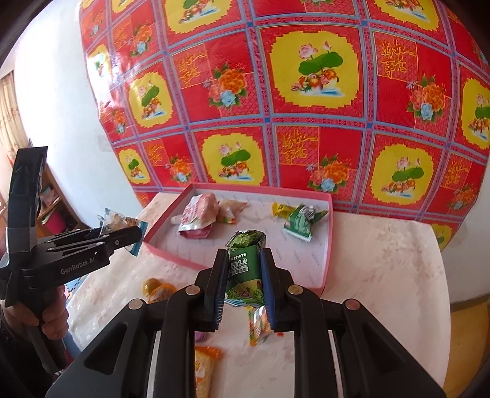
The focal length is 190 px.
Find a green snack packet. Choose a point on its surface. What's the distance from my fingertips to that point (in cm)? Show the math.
Where the fingertips would meet: pixel (247, 256), depth ~ 12.9 cm
Green snack packet: pixel (302, 220), depth ~ 25.2 cm
Ahead = object depth - fingertip depth = 25.2 - 12.9 = 12.3 cm
Right of the fingertips ~ 7.7 cm
Down from the fingertips ~ -1.6 cm
Distance = sqrt(ahead**2 + right**2 + down**2) = sqrt(12.3**2 + 7.7**2 + (-1.6)**2) = 14.6 cm
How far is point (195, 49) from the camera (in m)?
0.200
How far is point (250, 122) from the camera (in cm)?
26.4
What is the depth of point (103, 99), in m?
0.306
